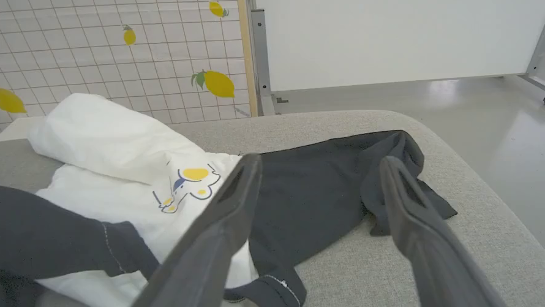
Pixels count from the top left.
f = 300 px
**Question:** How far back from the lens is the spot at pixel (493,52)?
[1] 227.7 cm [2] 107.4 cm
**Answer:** 2

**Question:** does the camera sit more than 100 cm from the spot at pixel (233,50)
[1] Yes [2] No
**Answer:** 2

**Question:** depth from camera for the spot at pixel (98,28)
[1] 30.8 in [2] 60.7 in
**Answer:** 1

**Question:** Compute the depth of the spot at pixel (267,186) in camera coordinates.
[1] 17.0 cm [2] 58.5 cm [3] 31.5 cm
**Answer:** 3

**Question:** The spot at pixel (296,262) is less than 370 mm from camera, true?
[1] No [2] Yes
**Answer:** 2

